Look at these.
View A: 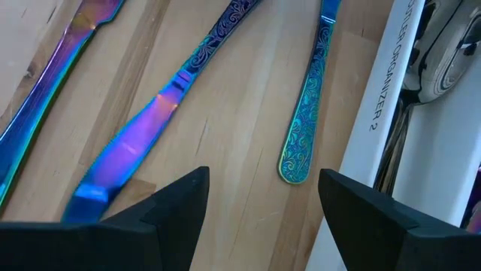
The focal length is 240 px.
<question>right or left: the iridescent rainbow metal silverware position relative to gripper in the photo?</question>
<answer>Left.</answer>
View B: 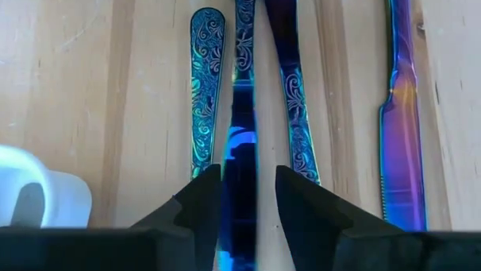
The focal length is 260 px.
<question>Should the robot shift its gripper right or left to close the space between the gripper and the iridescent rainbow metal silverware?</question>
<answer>Right.</answer>
